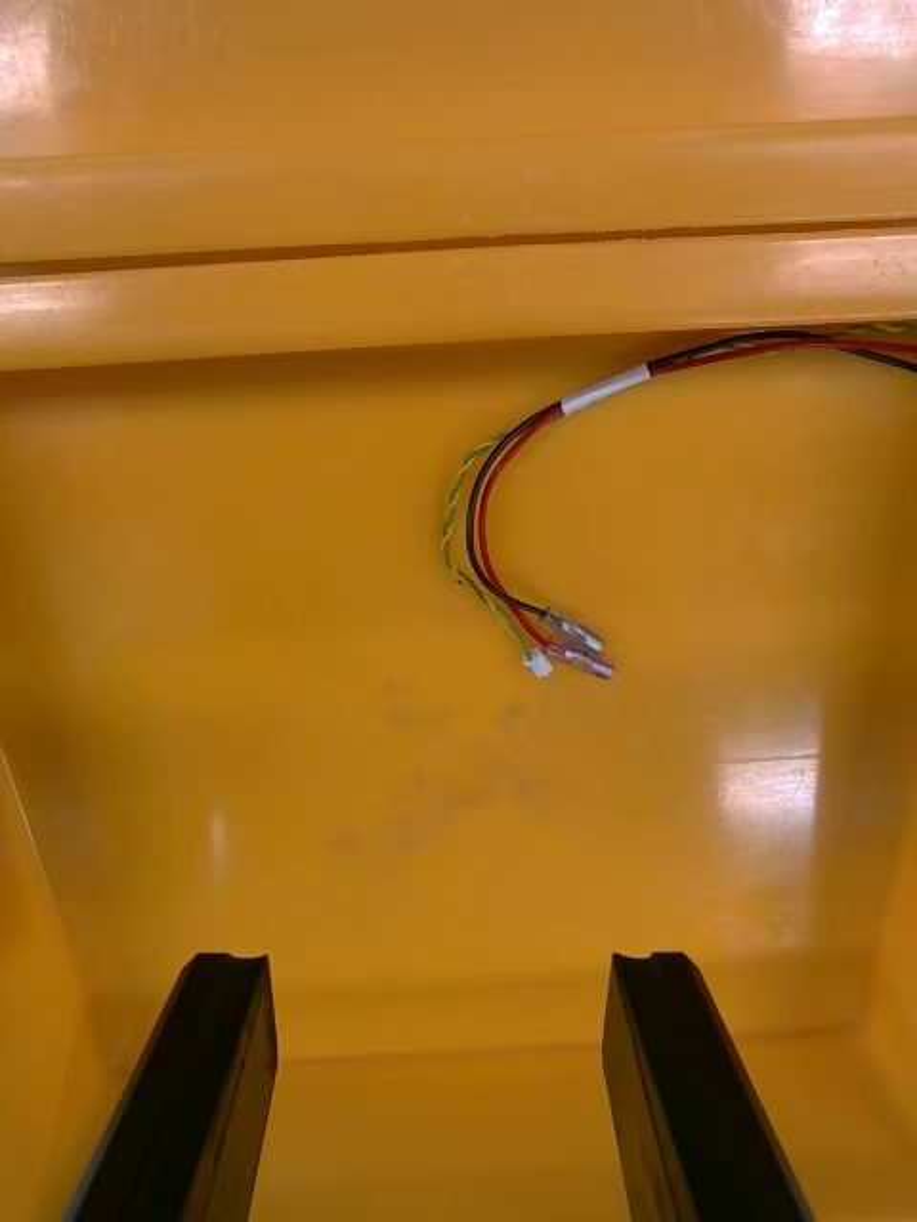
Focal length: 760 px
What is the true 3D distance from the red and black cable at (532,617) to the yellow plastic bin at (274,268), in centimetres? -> 13
